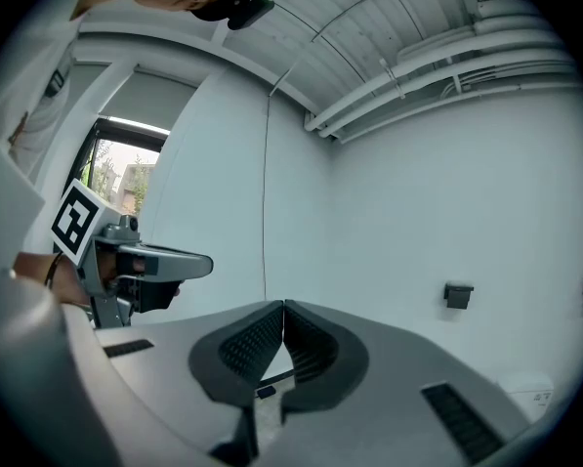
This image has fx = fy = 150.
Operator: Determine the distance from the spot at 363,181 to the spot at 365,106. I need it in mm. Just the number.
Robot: 695
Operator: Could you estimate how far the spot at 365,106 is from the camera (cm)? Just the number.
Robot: 98.2
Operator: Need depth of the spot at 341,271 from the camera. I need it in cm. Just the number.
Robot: 135.0
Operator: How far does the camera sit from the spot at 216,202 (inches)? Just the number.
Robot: 34.0
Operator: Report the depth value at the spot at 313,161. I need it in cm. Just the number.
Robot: 146.6
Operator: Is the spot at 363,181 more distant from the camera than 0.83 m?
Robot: Yes.
